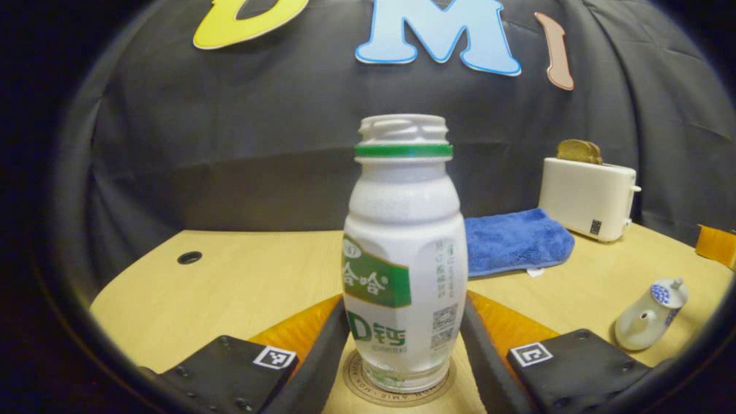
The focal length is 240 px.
Q1. Find the real distance, not the image one, between the spot at (555, 155) and the spot at (512, 149). Answer in centimetres. Tell me briefly.
A1. 17.7 centimetres or so.

Q2. Can you measure the spot at (321, 326) to the spot at (333, 30)? Answer in centimetres. Tell me briefly.
A2. It's about 50.2 centimetres.

Q3. need distance the spot at (269, 167) to the spot at (393, 207)
Answer in centimetres. Tell me briefly.
A3. 39.1 centimetres

Q4. In this image, which is closer: the spot at (269, 167) or the spot at (393, 207)? Tell me briefly.
A4. It looks like the spot at (393, 207) is nearer.

